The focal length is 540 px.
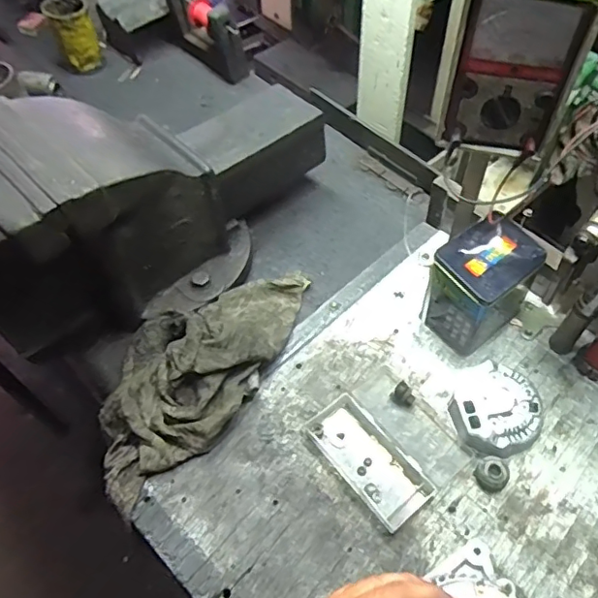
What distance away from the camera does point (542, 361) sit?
70.5 centimetres

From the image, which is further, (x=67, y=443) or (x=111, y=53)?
(x=67, y=443)

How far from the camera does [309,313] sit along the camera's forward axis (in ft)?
2.648

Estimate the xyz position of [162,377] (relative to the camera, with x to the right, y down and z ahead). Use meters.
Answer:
(-0.161, 0.095, 0.677)

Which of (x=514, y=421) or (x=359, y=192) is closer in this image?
(x=514, y=421)

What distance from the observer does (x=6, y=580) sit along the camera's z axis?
1391mm

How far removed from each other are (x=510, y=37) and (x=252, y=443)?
1.711ft

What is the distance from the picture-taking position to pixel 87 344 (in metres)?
0.798

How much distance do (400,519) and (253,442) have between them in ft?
0.648

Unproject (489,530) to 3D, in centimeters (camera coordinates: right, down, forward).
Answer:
(21.7, 26.3, 58.6)

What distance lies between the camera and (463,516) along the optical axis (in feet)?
1.961

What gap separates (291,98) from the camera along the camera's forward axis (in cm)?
86.9

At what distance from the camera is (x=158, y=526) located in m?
0.617

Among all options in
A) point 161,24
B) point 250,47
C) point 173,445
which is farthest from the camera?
point 250,47

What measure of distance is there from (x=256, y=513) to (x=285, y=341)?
0.740 ft

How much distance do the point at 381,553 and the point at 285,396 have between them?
0.726ft

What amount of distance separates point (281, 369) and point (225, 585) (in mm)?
259

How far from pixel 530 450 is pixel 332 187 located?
22.21 inches

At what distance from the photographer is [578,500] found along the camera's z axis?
1.957 feet

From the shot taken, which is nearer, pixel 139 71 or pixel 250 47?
pixel 139 71

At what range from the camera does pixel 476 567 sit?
496 mm

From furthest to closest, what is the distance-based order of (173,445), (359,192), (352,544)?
(359,192) > (173,445) > (352,544)

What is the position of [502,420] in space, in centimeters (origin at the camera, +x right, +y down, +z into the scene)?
(24.5, 14.6, 62.3)
